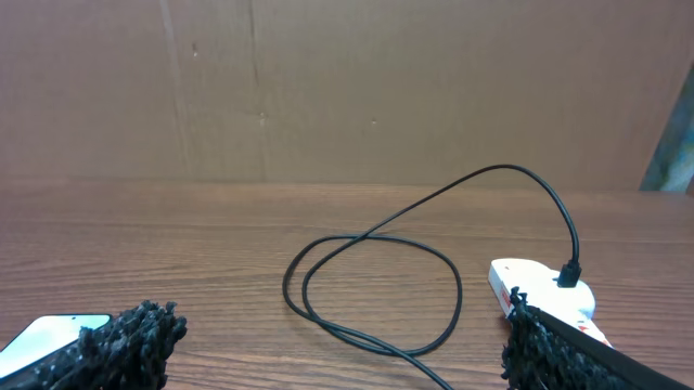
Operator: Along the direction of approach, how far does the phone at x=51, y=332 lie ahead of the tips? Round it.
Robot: 16 centimetres
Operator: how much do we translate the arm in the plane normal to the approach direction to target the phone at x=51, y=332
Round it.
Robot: 27 centimetres to the left; 18 centimetres down
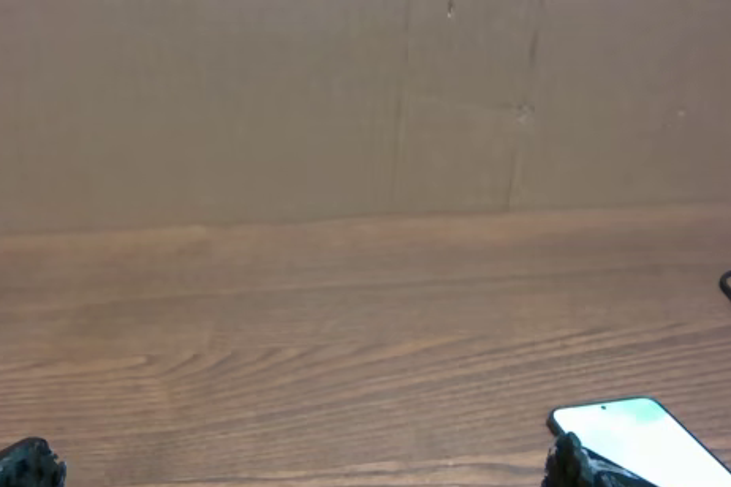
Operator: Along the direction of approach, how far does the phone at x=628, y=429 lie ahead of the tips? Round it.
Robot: 17 centimetres
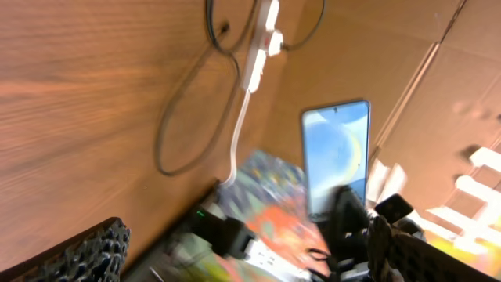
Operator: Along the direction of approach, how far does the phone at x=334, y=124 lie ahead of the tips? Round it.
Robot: 18 centimetres
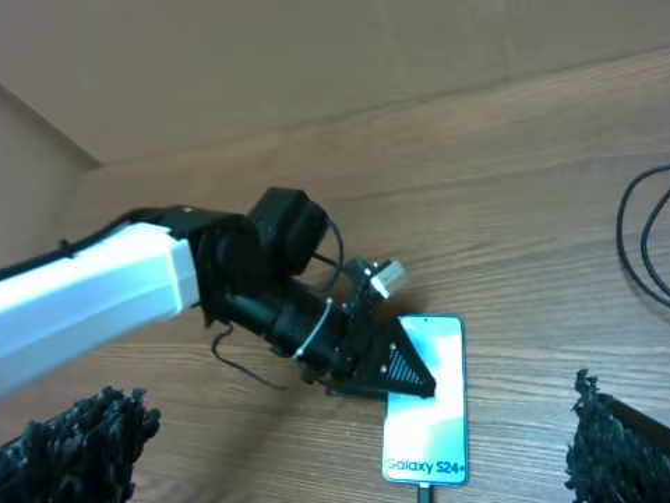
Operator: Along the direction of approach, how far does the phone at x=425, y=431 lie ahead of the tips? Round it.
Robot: 25 centimetres
